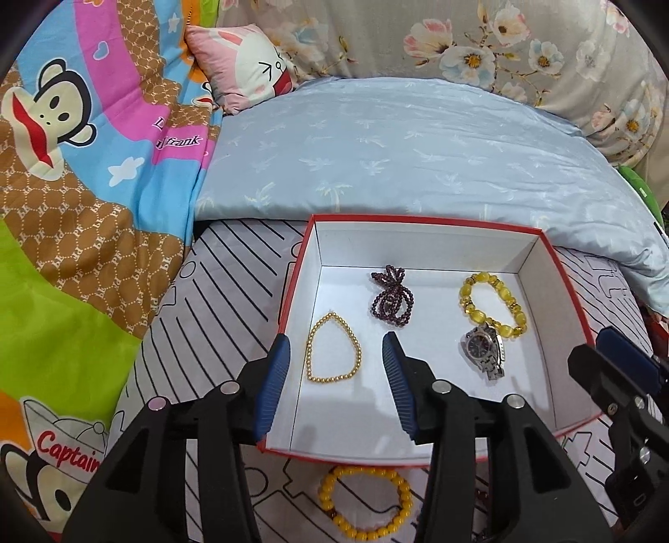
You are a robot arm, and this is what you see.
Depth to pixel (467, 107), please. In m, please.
0.579
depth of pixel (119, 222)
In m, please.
0.238
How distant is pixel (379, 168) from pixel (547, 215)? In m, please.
0.239
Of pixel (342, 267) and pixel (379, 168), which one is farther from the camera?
pixel (379, 168)
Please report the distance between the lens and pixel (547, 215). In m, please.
0.244
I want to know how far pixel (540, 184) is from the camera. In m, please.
0.301
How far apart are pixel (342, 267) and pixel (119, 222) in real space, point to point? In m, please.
0.287
